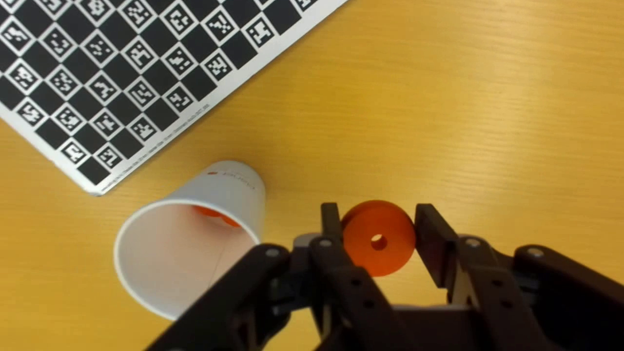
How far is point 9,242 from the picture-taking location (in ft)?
1.099

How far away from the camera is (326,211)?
0.509ft

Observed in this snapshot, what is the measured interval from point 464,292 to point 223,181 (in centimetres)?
17.6

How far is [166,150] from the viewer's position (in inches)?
11.74

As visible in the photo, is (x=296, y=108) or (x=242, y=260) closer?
(x=242, y=260)

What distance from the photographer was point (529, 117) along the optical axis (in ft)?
0.931

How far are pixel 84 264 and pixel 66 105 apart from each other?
0.159 m

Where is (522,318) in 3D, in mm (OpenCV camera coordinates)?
(49, 33, 83)

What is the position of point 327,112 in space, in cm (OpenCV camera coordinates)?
(1.1, -5.2, 28.4)

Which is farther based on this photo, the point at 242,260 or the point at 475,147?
the point at 475,147

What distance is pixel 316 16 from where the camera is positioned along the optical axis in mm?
251

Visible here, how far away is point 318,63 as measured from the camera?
27.0cm

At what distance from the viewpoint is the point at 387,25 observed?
259mm

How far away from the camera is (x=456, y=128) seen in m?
0.288

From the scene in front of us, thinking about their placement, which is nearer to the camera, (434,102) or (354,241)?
(354,241)

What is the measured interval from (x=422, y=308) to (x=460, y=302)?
2.1 centimetres
